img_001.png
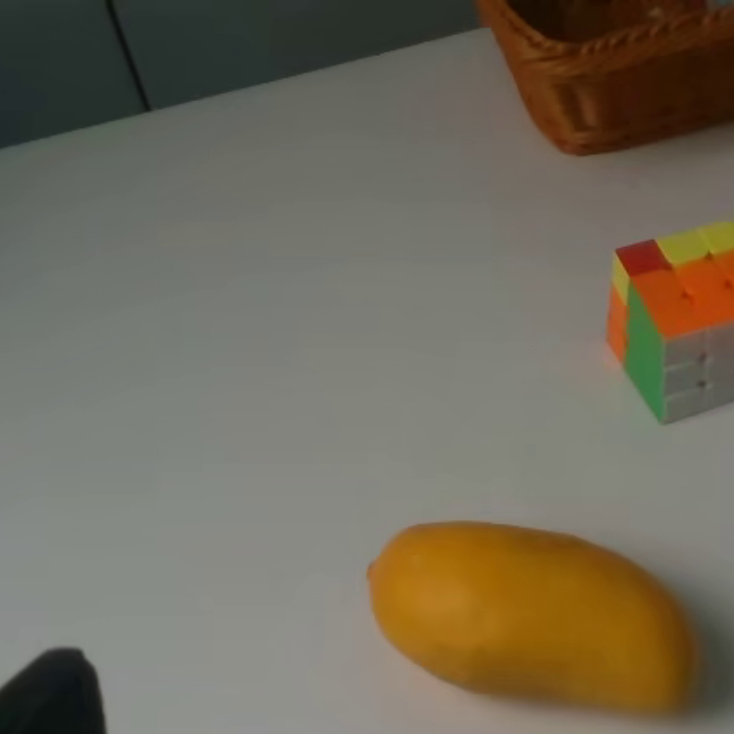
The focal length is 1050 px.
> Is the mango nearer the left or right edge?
right
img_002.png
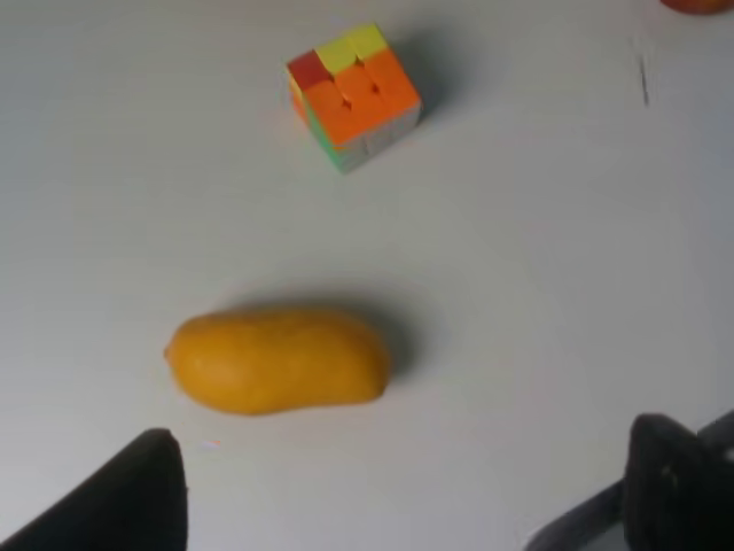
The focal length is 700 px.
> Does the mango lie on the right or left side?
left
